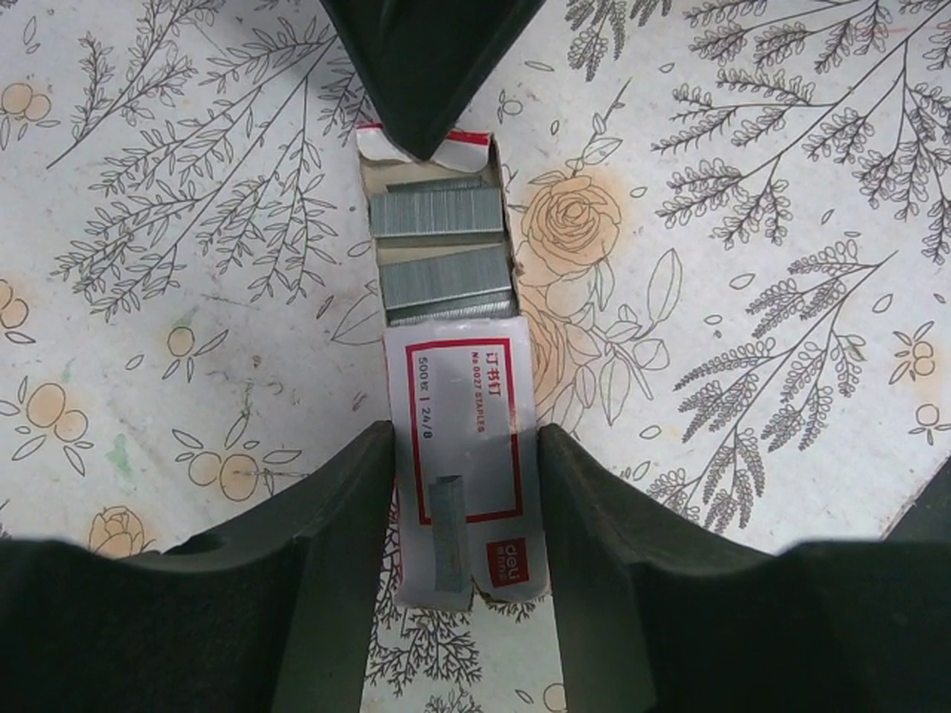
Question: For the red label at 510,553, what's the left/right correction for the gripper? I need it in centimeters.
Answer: 1.1 cm right

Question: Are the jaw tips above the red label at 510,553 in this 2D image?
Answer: yes

